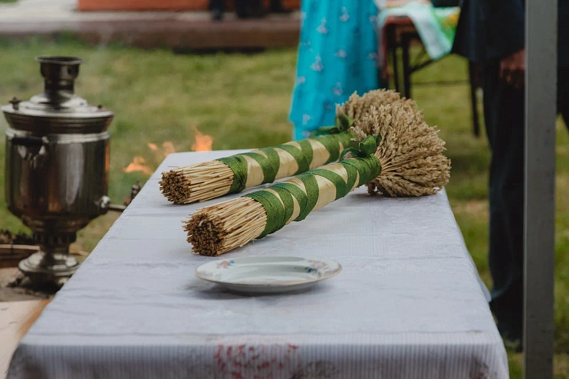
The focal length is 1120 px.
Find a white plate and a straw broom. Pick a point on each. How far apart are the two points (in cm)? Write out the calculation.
White plate: pixel (267, 274), depth ≈ 175.3 cm
Straw broom: pixel (373, 165), depth ≈ 221.0 cm
Offset in the image plane ≈ 27.1 cm
Depth offset = 221.0 - 175.3 = 45.7 cm
Distance = √(offset in the image plane² + depth offset²) = √(27.1² + 45.7²) = 53.1 cm
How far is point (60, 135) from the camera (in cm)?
321.2
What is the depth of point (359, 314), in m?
1.628
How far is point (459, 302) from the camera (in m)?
1.662
